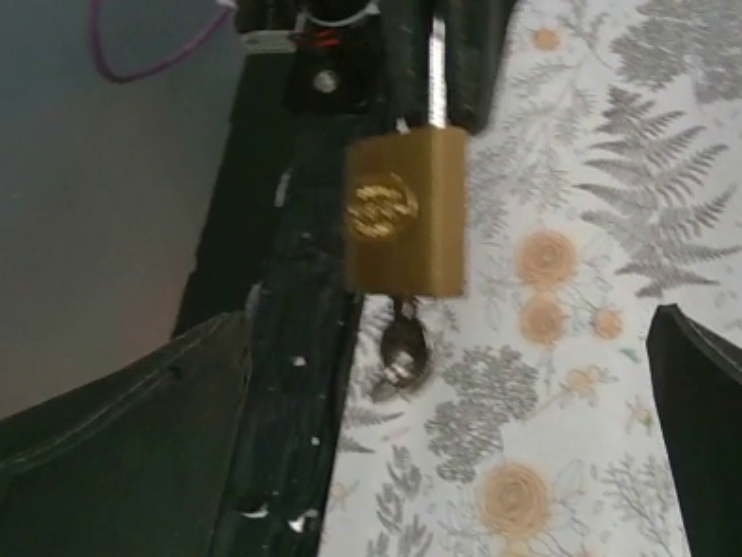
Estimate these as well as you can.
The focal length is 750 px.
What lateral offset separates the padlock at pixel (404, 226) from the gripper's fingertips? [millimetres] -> left by 8
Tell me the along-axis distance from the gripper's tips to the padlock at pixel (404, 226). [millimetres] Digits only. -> 9
